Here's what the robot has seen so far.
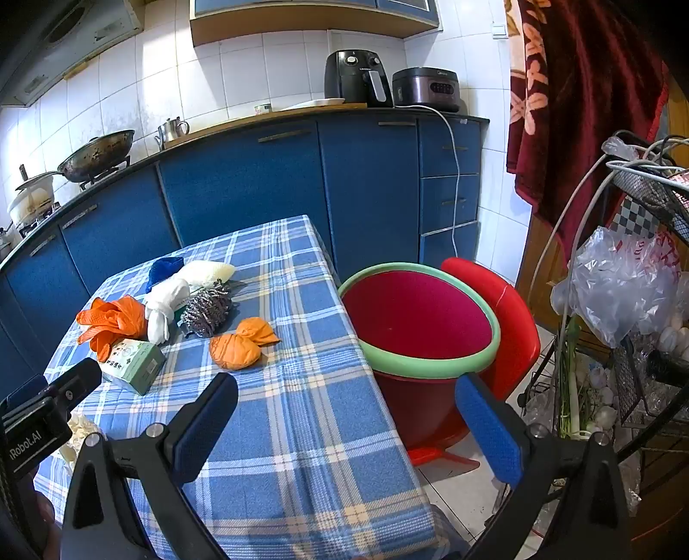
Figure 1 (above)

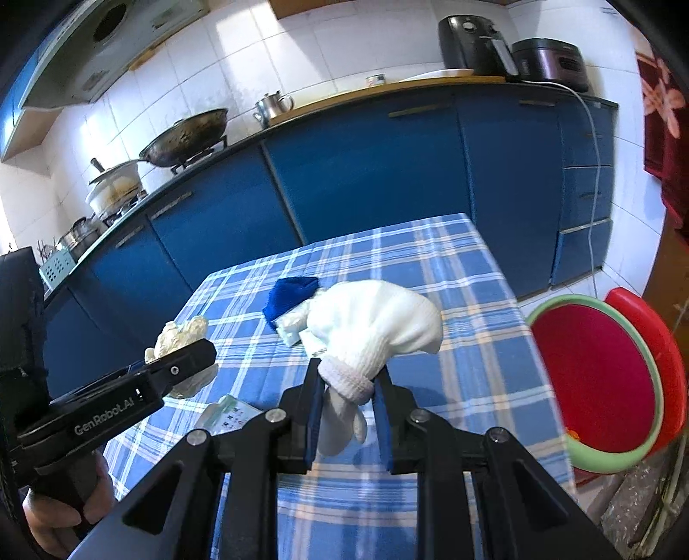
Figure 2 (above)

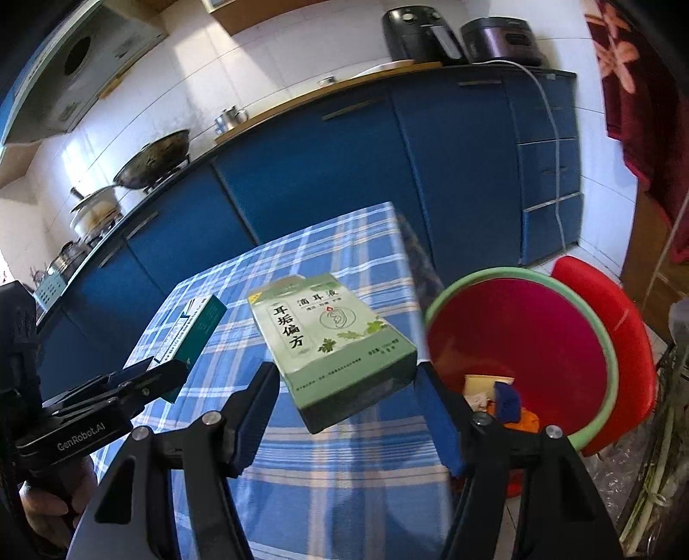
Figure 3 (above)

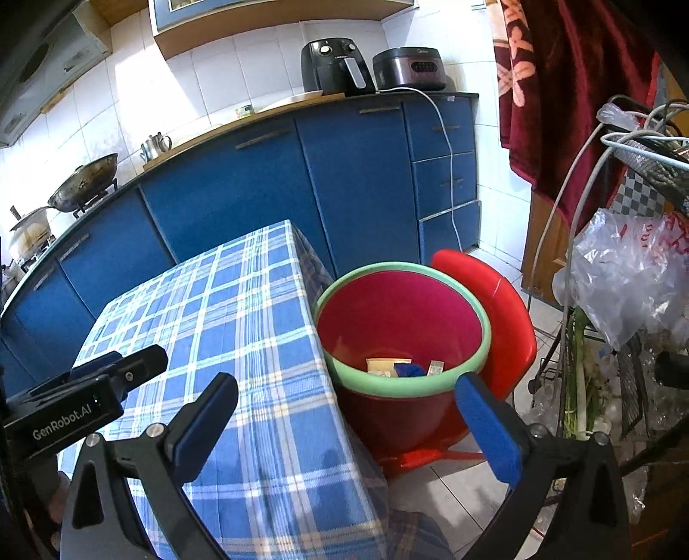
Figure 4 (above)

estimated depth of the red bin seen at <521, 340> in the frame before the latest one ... 13.3 inches
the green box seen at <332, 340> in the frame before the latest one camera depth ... 4.6 inches
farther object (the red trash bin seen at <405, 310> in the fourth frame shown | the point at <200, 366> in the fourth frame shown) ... The red trash bin seen at <405, 310> in the fourth frame shown
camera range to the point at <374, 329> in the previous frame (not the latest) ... 4.7 inches
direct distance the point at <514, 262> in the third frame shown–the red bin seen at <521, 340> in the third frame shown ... 27.2 inches
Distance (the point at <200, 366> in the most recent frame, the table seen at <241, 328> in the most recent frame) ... 2.7 inches
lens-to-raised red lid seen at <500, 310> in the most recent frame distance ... 13.7 inches
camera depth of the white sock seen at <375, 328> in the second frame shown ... 4.3 inches
